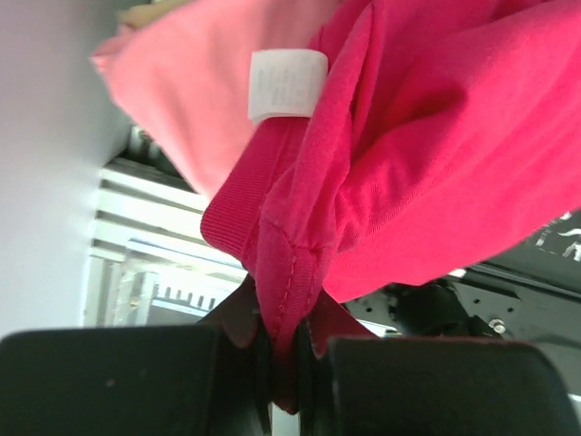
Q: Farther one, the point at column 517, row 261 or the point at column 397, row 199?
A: point at column 517, row 261
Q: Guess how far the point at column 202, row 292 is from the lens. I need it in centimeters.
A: 35.6
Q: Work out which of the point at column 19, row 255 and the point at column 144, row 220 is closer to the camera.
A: point at column 19, row 255
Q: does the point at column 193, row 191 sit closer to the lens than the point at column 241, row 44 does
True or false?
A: false
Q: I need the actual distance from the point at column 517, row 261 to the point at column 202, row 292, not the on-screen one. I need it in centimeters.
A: 30.9
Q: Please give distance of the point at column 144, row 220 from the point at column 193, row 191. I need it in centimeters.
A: 5.2
